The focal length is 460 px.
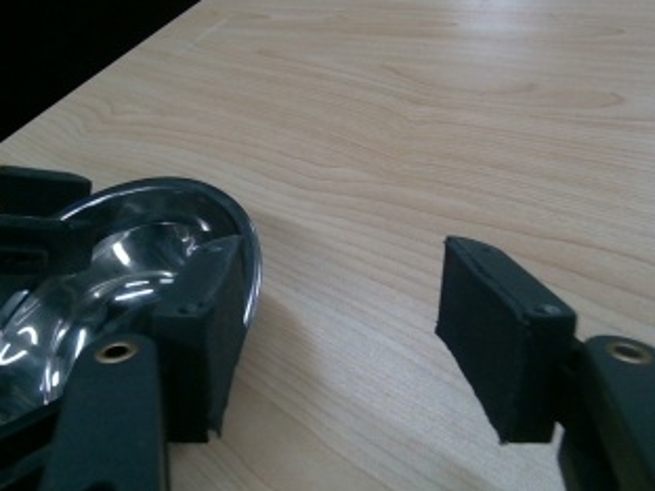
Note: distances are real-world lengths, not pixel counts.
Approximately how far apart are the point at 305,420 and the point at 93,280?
0.370ft

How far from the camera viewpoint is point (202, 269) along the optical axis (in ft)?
0.29

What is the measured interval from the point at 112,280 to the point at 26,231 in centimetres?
4.4

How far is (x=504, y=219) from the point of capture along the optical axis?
0.657 ft

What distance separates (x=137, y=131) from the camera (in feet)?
1.11

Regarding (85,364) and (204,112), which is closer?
(85,364)

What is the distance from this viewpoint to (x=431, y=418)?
155mm

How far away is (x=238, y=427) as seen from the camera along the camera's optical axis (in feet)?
0.56

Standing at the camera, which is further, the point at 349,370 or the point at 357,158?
the point at 357,158

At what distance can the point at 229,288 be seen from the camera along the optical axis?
89mm

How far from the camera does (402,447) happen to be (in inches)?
5.96

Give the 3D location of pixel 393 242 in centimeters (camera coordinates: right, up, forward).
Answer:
(2.9, 0.1, 20.7)

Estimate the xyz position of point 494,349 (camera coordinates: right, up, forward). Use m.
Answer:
(0.030, -0.019, 0.085)

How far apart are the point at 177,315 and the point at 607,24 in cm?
30.8

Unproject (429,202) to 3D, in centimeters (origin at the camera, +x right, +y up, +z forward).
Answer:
(4.8, 2.0, 21.7)

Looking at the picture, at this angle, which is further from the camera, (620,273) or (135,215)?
(135,215)

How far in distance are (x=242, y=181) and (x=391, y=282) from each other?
0.12m

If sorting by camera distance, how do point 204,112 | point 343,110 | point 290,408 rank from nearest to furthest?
1. point 290,408
2. point 343,110
3. point 204,112

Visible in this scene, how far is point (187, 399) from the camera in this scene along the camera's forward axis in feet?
0.24

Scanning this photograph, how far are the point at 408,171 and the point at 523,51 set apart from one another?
0.12 meters

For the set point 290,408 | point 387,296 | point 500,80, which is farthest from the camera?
point 500,80

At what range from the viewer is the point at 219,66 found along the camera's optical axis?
1.210ft

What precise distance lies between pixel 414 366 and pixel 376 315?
0.086 feet
